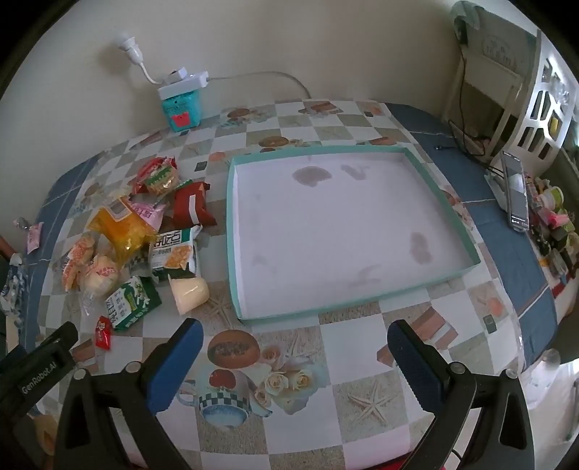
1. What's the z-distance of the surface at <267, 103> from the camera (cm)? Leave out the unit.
44.8
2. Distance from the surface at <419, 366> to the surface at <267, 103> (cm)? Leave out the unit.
57.0
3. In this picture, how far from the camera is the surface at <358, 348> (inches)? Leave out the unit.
7.6
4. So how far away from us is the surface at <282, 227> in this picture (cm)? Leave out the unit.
26.1
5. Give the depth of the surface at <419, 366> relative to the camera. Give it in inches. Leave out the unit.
2.7
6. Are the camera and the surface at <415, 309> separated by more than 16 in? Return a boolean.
false
